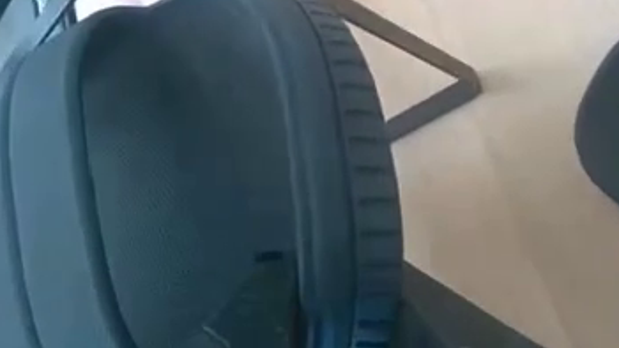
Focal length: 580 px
(1) the depth at the spot at pixel (441,234)? Answer in a sentence.
Solution: The spot at pixel (441,234) sits 280 mm from the camera.
(2) Looking at this photo, what's the depth of the spot at pixel (611,325)? Answer in a sentence.
Solution: The depth of the spot at pixel (611,325) is 227 mm.
(3) Could you figure out which of the spot at pixel (412,48) and the spot at pixel (457,87) is farther away? Answer in a sentence.
Solution: Depth comparison of the spot at pixel (412,48) and the spot at pixel (457,87): the farther is the spot at pixel (457,87).
(4) Which is nearer to us in this shot, the spot at pixel (342,265) or the spot at pixel (596,121)? Answer in a sentence.
Solution: Between the spot at pixel (342,265) and the spot at pixel (596,121), the one more in the foreground is the spot at pixel (342,265).
(5) Please tell me the depth of the spot at pixel (618,283) as seen from the camera. Answer in a sentence.
Solution: Along the camera's viewing axis, the spot at pixel (618,283) is 226 mm out.
